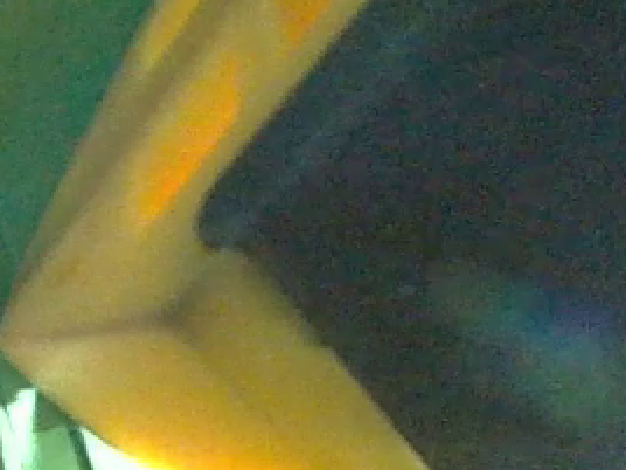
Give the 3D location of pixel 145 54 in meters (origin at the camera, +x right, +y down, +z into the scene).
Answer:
(-0.013, -0.013, 0.069)

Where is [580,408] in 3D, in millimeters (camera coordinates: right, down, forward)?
(12, 8, 42)

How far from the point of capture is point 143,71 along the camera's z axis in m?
0.066

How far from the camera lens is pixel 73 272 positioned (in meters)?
0.056

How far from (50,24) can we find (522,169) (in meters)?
0.050

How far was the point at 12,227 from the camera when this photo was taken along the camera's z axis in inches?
2.78

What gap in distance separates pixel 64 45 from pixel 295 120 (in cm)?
4.3

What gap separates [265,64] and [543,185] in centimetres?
1.5

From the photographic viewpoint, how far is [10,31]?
0.070 m

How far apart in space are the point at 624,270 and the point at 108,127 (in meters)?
0.041

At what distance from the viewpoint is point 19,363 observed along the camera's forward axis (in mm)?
66

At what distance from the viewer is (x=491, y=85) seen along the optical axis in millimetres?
31

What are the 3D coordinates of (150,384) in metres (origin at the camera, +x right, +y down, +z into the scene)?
(-0.009, 0.008, 0.049)

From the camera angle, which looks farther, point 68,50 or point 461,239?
point 68,50

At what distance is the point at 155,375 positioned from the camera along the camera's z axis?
4.7 cm

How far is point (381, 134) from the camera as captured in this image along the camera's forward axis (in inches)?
1.27

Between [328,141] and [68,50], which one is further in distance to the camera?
[68,50]

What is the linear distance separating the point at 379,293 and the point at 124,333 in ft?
0.047

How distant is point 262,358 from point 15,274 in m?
0.037

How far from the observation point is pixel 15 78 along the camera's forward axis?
7.0cm

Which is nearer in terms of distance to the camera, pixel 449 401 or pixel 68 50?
pixel 449 401
